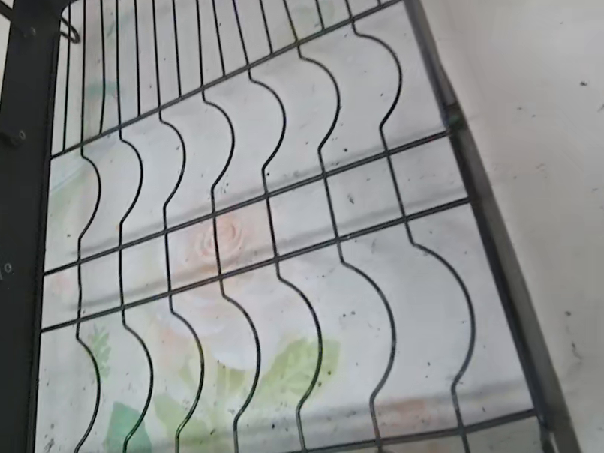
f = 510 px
**Question:** Guess how far point (279, 341) is from the lens.
**Answer:** 28.2 centimetres.

**Question:** what depth is point (205, 308) at
**Answer:** 30.2 centimetres.

**Question:** Along the viewing direction, how far away is point (214, 79)?
**Answer:** 33.4 centimetres.

**Question:** checking depth order, point (404, 439) or point (210, 105) nearer the camera?
**Answer:** Point (404, 439).

**Question:** Work out how far point (37, 205) is from the camera's viewpoint.
**Answer:** 33.6 centimetres.

**Question:** Estimate how far from the lens point (150, 189) is.
**Answer:** 34.2 centimetres.

